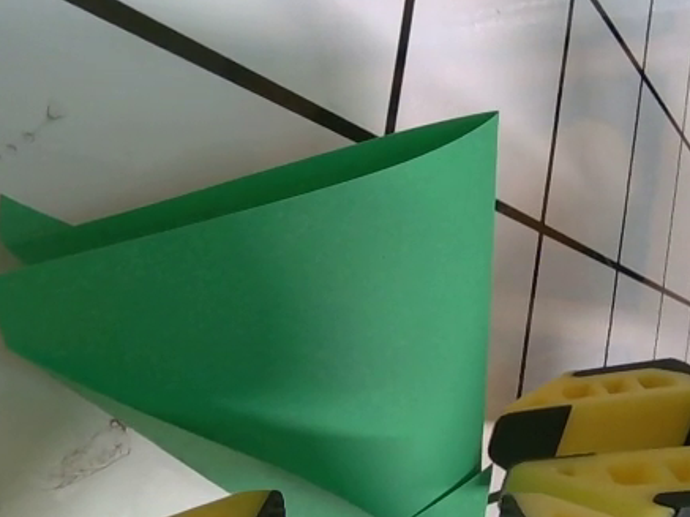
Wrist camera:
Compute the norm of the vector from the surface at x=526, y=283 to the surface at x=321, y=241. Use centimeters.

I'd say 14.1 centimeters.

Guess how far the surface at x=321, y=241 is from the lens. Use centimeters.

Estimated at 10.4 centimeters.

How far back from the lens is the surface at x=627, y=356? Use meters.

Estimated at 0.334 meters.

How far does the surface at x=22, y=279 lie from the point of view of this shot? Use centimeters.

Its depth is about 8.8 centimeters.

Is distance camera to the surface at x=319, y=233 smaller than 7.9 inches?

yes

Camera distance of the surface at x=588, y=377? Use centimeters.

Estimated at 19.2 centimeters.

